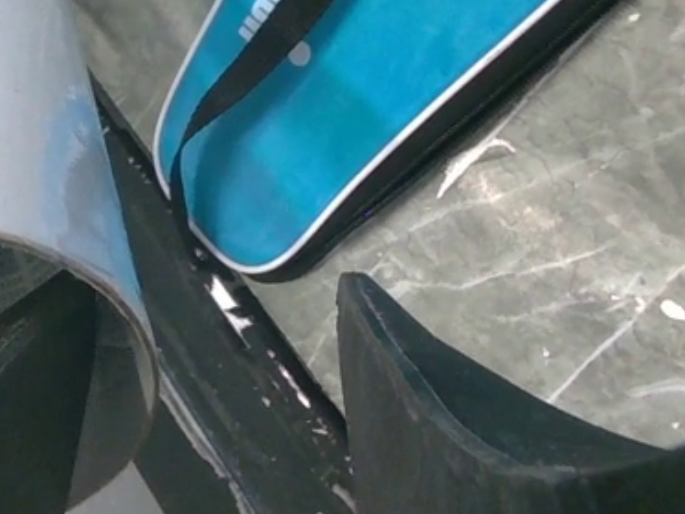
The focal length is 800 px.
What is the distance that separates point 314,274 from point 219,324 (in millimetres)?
62

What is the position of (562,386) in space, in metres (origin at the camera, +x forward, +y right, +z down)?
(0.300, 0.077, 0.045)

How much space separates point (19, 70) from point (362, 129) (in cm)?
18.0

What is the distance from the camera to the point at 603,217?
0.284 meters

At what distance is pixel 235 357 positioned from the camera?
0.383 metres

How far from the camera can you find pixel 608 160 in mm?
281

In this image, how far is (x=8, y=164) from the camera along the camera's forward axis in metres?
0.119

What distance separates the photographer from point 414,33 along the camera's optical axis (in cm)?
29.7

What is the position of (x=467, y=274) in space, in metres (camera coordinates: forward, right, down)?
(0.314, 0.047, 0.006)

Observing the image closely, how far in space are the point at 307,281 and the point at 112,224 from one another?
0.728 ft

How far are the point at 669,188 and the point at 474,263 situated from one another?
73mm

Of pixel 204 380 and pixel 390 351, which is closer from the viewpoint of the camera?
pixel 390 351

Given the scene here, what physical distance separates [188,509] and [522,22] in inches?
11.08

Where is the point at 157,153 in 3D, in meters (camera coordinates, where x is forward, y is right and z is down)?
(0.373, -0.089, -0.050)

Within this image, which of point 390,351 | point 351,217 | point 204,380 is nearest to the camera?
point 390,351

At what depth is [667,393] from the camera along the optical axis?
0.925 ft

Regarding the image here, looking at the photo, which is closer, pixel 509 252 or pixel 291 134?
pixel 509 252

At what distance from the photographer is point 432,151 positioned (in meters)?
0.306

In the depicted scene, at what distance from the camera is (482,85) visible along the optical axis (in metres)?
0.287

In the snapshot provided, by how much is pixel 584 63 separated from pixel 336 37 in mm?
94

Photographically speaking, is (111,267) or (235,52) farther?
(235,52)

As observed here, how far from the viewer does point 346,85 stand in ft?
1.033

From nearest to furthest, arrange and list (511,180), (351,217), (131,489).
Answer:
(511,180) < (351,217) < (131,489)
